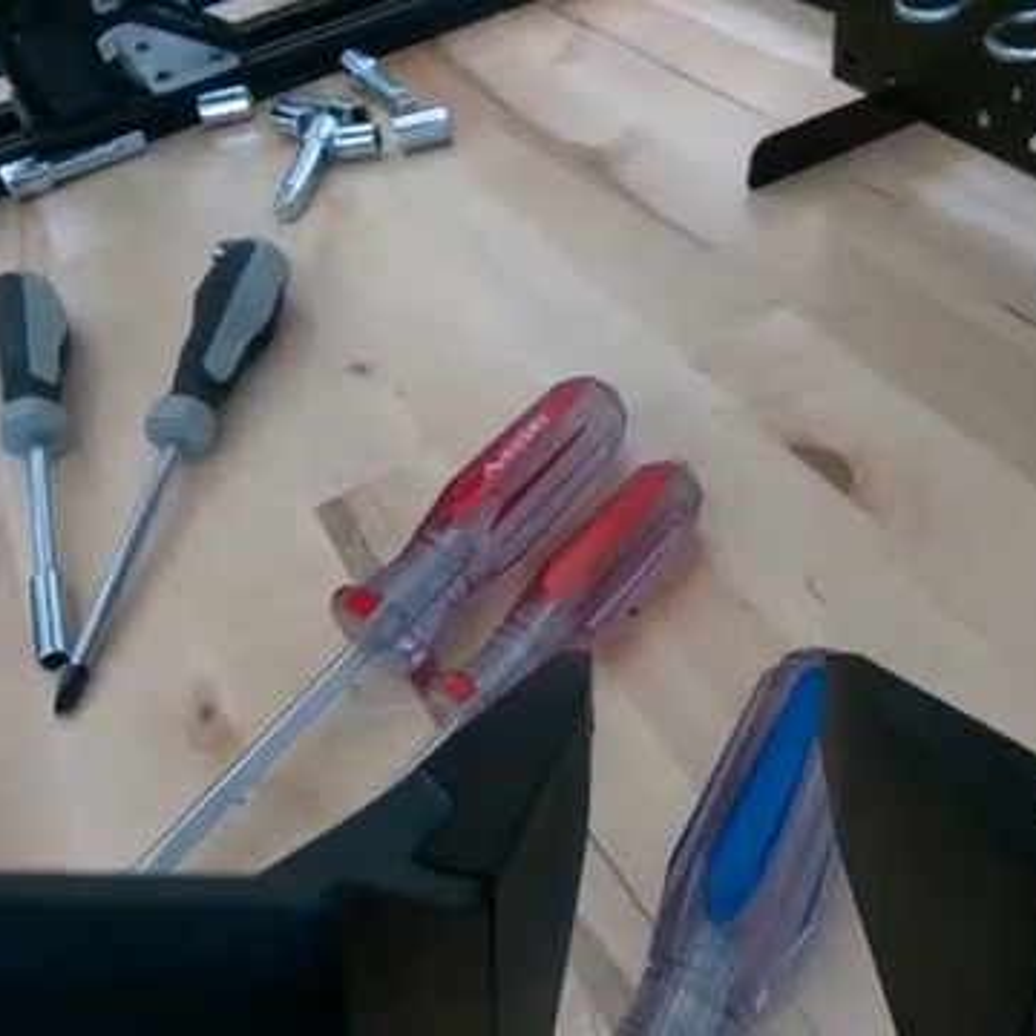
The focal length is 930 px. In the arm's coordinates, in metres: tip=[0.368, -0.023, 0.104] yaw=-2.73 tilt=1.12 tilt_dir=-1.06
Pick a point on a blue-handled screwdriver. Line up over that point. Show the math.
Blue-handled screwdriver: at (749, 807)
Where the gripper would land: (776, 938)
Offset right in the picture ≈ -0.003 m
Offset up in the picture ≈ 0.024 m
Picture right, in the arm's axes = (cos(yaw), sin(yaw)) = (cos(-2.73), sin(-2.73)) = (-0.916, -0.400)
Picture up, in the arm's axes = (-sin(yaw), cos(yaw)) = (0.400, -0.916)
Move = offset right · picture right + offset up · picture up = -0.003 · (-0.916, -0.400) + 0.024 · (0.400, -0.916) = (0.012, -0.021) m
New position = tip + move = (0.368, -0.023) + (0.012, -0.021) = (0.380, -0.044) m
Distance to move = √(0.012² + (-0.021)²) = 0.024 m
Already lined up (within 0.02 m)? 0.024 ≥ 0.02, so no
